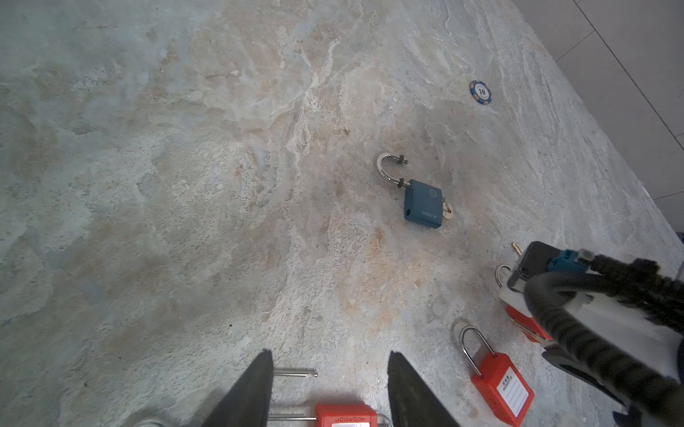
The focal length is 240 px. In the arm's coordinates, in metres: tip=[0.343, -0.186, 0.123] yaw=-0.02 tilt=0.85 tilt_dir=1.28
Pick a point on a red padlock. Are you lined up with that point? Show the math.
Red padlock: pixel (507, 393)
Going straight down, the gripper lands at: (287, 340)
Gap right in the picture ≈ 0.209 m
Gap up in the picture ≈ -0.049 m
Picture right, in the arm's axes = (cos(yaw), sin(yaw)) = (cos(-0.02), sin(-0.02)) = (1.000, -0.020)
Picture up, in the arm's axes = (-sin(yaw), cos(yaw)) = (0.020, 1.000)
Move = gap right × picture right + gap up × picture up = 0.209 × (1.000, -0.020) + (-0.049) × (0.020, 1.000) = (0.208, -0.053) m
Target = tip + move = (0.343, -0.186) + (0.208, -0.053) = (0.551, -0.239) m
Distance to move = √(0.208² + (-0.053)²) = 0.215 m
Lined up (within 0.02 m)? 0.215 ≥ 0.02, so no
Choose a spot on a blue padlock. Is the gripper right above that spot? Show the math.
Blue padlock: pixel (421, 198)
Going straight down, the gripper lands at: (287, 340)
Gap right in the picture ≈ 0.135 m
Gap up in the picture ≈ 0.130 m
Picture right, in the arm's axes = (cos(yaw), sin(yaw)) = (cos(-0.02), sin(-0.02)) = (1.000, -0.020)
Picture up, in the arm's axes = (-sin(yaw), cos(yaw)) = (0.020, 1.000)
Move = gap right × picture right + gap up × picture up = 0.135 × (1.000, -0.020) + 0.130 × (0.020, 1.000) = (0.138, 0.127) m
Target = tip + move = (0.343, -0.186) + (0.138, 0.127) = (0.481, -0.059) m
Distance to move = √(0.138² + 0.127²) = 0.188 m
Lined up (within 0.02 m)? 0.188 ≥ 0.02, so no
